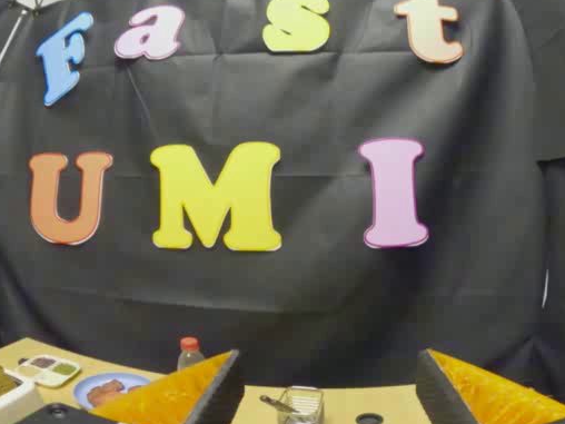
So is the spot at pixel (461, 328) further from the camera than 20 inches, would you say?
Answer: Yep
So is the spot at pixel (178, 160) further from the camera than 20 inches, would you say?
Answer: Yep
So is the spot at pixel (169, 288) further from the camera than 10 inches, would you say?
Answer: Yep
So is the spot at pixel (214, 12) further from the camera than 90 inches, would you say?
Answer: Nope
